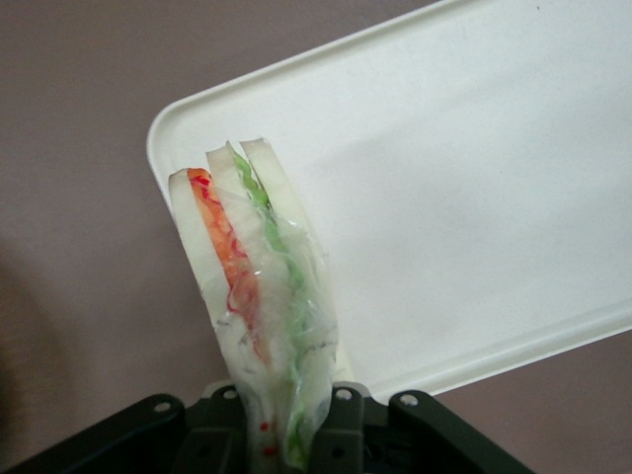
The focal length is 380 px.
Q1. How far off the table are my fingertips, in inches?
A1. 5.0

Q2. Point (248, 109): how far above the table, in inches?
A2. 0.0

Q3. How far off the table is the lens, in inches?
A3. 11.0

